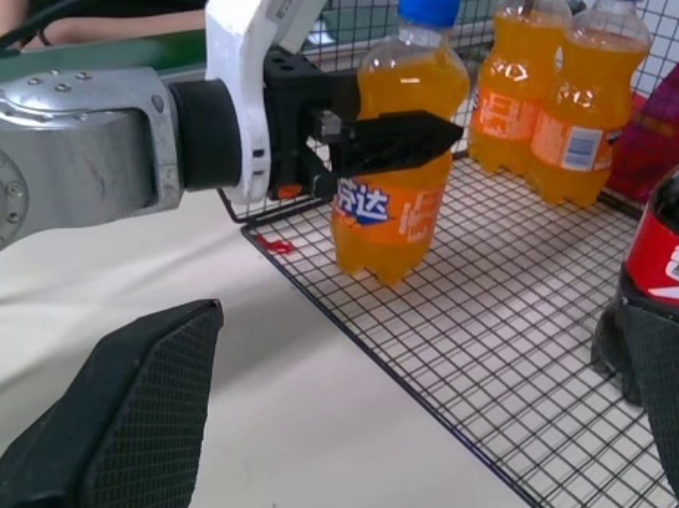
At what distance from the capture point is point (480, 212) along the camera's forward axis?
17.08 inches

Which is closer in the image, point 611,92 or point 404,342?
point 404,342

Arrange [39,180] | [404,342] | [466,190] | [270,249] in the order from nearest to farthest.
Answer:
[39,180] → [404,342] → [270,249] → [466,190]

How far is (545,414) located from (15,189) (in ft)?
0.819

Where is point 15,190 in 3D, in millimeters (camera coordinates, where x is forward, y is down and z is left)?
(210, -22, 113)

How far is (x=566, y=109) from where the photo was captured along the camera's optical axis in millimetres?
402

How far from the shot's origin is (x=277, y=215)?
41.2 centimetres

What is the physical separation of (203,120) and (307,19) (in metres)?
0.061

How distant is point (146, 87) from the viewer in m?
0.227

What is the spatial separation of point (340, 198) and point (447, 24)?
0.102 meters

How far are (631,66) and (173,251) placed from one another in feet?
1.061

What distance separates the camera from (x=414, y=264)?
0.352 m

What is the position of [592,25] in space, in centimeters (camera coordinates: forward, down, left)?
(38.4, -15.1, -16.8)

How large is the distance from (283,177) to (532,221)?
0.234m

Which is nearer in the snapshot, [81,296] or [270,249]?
[81,296]

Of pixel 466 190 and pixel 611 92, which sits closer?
pixel 611 92

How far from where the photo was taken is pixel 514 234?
411 mm

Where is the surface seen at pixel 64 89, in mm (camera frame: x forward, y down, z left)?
(218, -59, 99)

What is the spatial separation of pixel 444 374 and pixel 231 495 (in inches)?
4.84

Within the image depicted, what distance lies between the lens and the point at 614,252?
15.75 inches

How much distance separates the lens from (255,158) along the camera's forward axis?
9.66 inches

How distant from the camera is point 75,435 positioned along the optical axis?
2.39 inches

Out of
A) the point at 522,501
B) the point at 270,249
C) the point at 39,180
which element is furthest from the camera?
the point at 270,249
